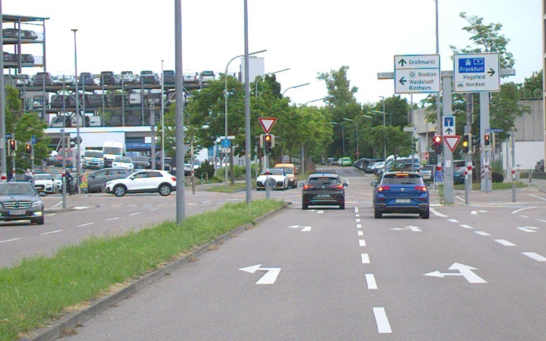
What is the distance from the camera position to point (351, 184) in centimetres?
6805

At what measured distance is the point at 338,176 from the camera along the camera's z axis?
6821cm

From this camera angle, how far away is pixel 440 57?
76818 millimetres

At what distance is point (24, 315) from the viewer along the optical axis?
50.5ft

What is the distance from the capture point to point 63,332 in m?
15.2

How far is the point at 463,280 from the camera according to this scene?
2399 centimetres

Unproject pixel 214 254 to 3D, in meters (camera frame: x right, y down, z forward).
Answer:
(-1.04, 1.48, 30.41)

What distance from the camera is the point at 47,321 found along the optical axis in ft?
50.6

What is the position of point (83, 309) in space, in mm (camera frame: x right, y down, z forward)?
(-1888, 1382, 17074)

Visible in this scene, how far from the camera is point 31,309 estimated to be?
15.8 metres

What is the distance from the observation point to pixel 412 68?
3026 inches
